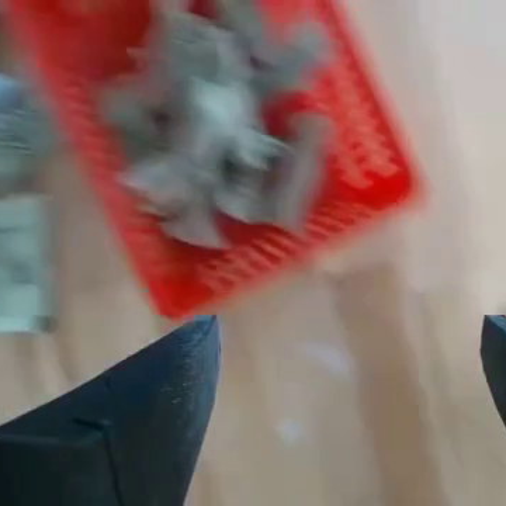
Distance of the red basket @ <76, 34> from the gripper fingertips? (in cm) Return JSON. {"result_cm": 19.3}
